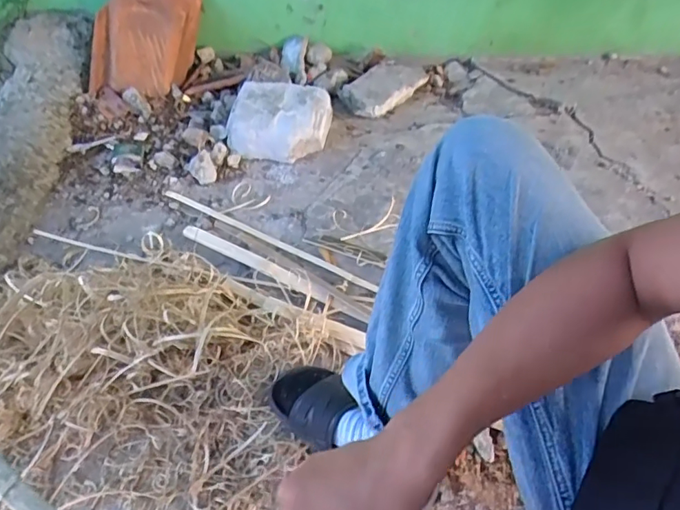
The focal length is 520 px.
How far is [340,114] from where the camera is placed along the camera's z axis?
55.90 inches

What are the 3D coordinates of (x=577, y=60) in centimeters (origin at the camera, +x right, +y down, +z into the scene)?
(66.0, -54.0, 144.6)

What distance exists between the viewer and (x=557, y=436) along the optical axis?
423mm

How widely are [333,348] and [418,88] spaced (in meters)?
0.85

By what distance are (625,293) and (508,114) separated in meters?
1.07

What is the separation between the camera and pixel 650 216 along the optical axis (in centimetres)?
109.4

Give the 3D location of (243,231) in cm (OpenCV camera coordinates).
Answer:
(-20.6, -5.1, 111.0)

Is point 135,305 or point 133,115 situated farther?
point 133,115

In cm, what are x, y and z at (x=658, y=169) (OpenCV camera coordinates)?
(71.4, -19.3, 116.9)

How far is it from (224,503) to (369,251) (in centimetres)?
52.3

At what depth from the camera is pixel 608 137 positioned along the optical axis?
1.24 metres

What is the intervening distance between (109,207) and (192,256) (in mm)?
314

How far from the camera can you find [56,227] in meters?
1.15

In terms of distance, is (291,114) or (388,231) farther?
(291,114)

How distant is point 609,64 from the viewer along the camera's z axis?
4.709 ft

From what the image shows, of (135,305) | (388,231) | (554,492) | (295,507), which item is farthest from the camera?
(388,231)

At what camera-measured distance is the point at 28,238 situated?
111.5 cm

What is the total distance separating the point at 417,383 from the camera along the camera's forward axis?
62.4 centimetres

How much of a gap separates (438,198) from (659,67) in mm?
1258

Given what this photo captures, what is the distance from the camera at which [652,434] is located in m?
0.37

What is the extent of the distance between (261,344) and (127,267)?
368 millimetres

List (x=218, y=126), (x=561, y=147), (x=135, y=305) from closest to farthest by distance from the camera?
(x=135, y=305), (x=561, y=147), (x=218, y=126)

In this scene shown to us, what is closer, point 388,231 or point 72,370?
point 72,370
